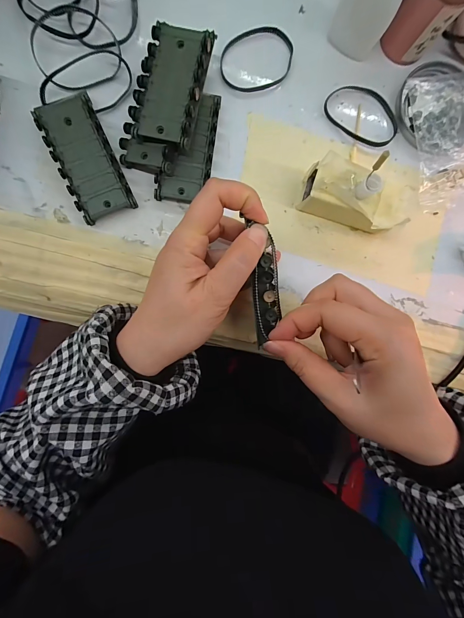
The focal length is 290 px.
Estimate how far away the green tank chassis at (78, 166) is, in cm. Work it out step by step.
Opposite edges: (56, 100), (108, 215)
Real span ~ 9.9 cm
Span in pixels = sqrt((108 - 56)**2 + (215 - 100)**2) = 126 px
Depth = focal length * real span / span in pixels = 290 * 9.9 / 126 = 22.8 cm
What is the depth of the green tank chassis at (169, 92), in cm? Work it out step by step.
Opposite edges: (183, 27), (154, 141)
Real span ~ 8.8 cm
Span in pixels = sqrt((183 - 154)**2 + (141 - 27)**2) = 118 px
Depth = focal length * real span / span in pixels = 290 * 8.8 / 118 = 21.6 cm
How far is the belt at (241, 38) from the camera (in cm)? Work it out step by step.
Opposite edges: (219, 59), (292, 59)
Real span ~ 6.2 cm
Span in pixels = 292 - 219 = 73 px
Depth = focal length * real span / span in pixels = 290 * 6.2 / 73 = 24.6 cm
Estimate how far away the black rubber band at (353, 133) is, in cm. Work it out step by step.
Opposite edges: (331, 91), (394, 138)
Real span ~ 7.0 cm
Span in pixels = sqrt((394 - 331)**2 + (138 - 91)**2) = 79 px
Depth = focal length * real span / span in pixels = 290 * 7.0 / 79 = 25.7 cm
